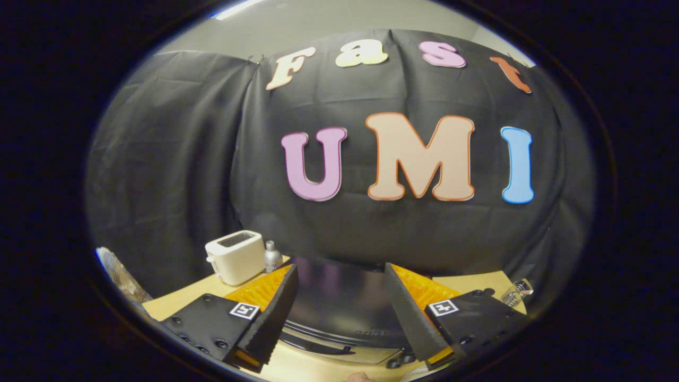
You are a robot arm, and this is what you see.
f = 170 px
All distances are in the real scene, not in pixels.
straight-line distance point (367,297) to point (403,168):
44.9 centimetres
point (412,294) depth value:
8.8 centimetres
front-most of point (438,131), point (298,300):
point (298,300)
